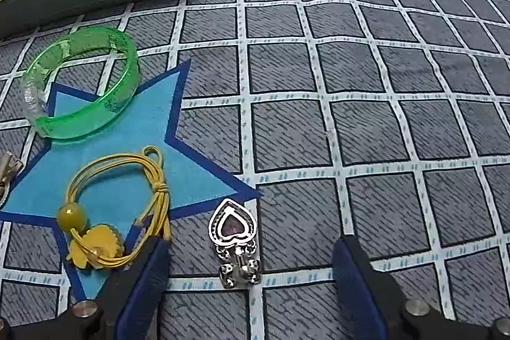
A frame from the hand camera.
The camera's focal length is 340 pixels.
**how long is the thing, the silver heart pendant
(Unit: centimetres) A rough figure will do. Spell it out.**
Three centimetres

